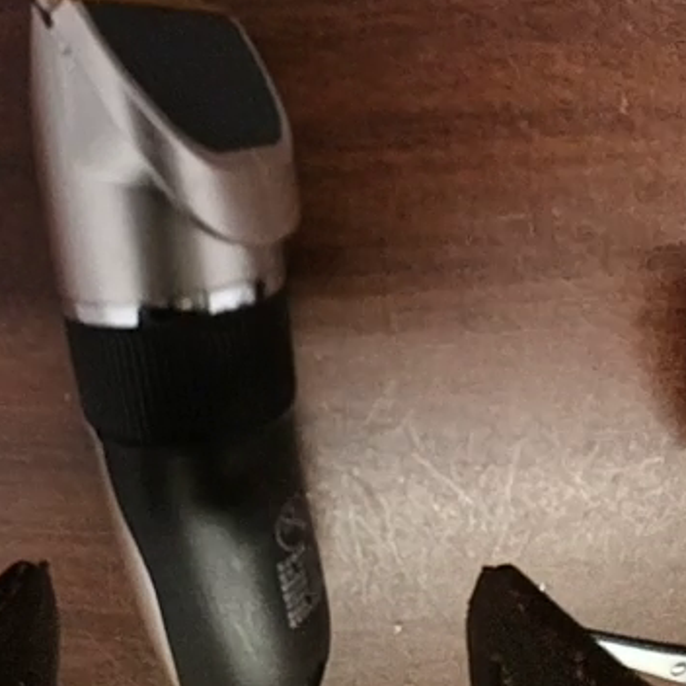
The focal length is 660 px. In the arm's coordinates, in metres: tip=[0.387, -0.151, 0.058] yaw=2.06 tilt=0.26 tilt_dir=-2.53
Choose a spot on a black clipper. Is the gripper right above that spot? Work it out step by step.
Black clipper: pixel (172, 363)
Going straight down, the gripper lands at: (266, 557)
Error right in the image ≈ -0.014 m
Error up in the image ≈ 0.037 m
Image right, in the arm's axes = (cos(yaw), sin(yaw)) = (cos(2.06), sin(2.06)) = (-0.470, 0.883)
Image up, in the arm's axes = (-sin(yaw), cos(yaw)) = (-0.883, -0.470)
Move = error right · image right + error up · image up = -0.014 · (-0.470, 0.883) + 0.037 · (-0.883, -0.470) = (-0.026, -0.030) m
New position = tip + move = (0.387, -0.151) + (-0.026, -0.030) = (0.361, -0.181) m
Distance to move = √((-0.026)² + (-0.030)²) = 0.040 m
Lined up (within 0.02 m)? 0.040 ≥ 0.02, so no
